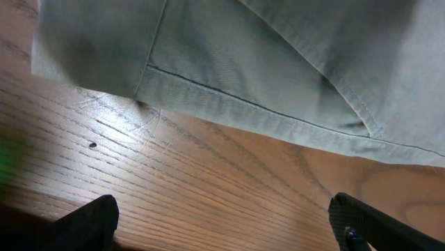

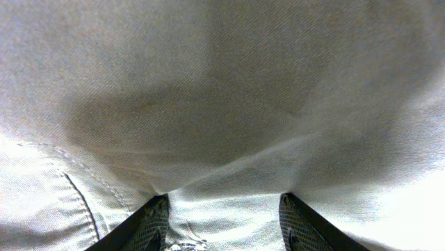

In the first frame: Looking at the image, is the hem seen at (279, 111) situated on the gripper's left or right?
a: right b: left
a
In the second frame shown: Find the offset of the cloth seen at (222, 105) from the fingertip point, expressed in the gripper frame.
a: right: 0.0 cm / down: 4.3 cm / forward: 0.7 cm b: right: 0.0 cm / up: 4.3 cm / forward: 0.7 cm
b
